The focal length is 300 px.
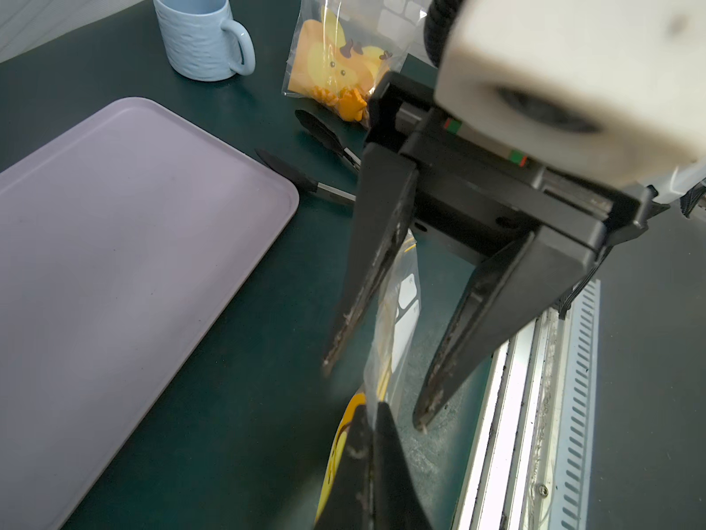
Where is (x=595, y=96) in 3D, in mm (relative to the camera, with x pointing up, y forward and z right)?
(25, 43, 38)

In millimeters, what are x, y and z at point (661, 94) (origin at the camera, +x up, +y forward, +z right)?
(23, 40, 45)

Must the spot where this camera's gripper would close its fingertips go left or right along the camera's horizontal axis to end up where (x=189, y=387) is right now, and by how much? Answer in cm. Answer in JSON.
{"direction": "left", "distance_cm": 15.6}

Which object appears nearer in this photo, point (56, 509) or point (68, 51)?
point (56, 509)

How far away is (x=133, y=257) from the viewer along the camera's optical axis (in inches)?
12.89

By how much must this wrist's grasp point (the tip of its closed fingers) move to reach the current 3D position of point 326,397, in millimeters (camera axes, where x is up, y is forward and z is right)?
(-76, 208, -31)

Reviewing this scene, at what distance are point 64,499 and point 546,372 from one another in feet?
1.55

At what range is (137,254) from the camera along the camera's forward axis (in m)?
0.33

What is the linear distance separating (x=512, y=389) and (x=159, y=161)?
499 millimetres

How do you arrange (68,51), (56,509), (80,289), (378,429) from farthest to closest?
(68,51), (80,289), (56,509), (378,429)

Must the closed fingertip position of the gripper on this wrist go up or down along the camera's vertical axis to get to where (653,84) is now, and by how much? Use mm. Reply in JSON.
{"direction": "up", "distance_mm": 72}

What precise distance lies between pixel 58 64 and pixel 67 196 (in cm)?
21.6

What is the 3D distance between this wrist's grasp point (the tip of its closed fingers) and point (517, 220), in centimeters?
8.2

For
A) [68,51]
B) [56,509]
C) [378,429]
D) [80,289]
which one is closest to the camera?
[378,429]

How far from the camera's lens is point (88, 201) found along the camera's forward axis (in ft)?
1.13

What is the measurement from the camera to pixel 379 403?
0.09 metres

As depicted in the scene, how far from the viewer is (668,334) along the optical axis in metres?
0.41

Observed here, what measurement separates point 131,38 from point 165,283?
1.293ft

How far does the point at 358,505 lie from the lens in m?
0.06

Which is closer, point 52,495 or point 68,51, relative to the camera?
point 52,495

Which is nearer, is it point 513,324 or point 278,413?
point 513,324

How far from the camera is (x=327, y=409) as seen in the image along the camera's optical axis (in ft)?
0.98

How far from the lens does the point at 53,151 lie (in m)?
0.36

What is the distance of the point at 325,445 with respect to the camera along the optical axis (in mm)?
288

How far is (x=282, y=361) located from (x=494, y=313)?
254mm

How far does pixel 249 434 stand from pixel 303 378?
0.06m

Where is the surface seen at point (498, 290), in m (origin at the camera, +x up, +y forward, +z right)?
(-0.008, 0.101, 0.051)
